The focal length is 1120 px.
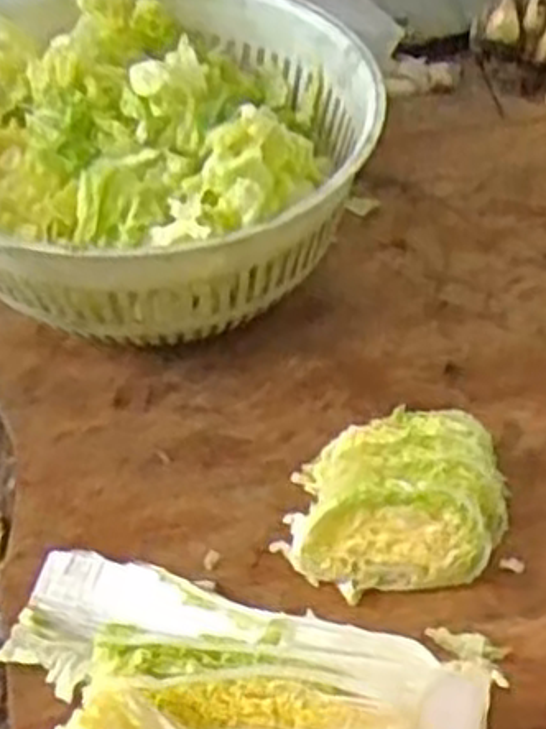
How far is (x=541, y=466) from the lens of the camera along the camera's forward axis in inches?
17.81

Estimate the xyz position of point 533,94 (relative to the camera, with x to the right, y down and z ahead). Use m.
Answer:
(0.155, -0.158, 0.680)

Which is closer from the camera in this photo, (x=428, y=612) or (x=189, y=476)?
(x=428, y=612)

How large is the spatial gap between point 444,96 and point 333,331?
22.2 centimetres

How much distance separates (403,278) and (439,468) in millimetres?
146

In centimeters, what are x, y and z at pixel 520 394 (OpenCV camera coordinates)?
(10.7, 1.3, 48.3)

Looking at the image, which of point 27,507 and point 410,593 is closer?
point 410,593

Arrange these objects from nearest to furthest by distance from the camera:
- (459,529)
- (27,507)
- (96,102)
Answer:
(459,529) < (27,507) < (96,102)

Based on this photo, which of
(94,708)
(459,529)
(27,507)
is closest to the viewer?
(94,708)

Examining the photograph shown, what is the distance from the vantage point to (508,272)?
543 millimetres

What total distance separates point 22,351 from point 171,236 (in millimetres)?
111

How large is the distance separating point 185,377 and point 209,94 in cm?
12.0

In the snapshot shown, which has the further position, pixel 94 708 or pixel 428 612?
pixel 428 612

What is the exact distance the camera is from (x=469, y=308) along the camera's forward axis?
0.52 metres

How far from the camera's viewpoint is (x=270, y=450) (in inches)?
18.35

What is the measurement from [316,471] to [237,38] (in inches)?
9.34

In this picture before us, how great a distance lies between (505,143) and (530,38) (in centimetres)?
8.8

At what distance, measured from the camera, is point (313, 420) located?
18.78 inches

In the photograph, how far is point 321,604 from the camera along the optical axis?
0.41 meters

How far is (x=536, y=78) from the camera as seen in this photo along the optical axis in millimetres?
681

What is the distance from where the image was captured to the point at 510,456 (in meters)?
0.46

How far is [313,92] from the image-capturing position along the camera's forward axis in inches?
21.38

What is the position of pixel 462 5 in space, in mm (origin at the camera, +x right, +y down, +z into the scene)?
(120, -222, 730)
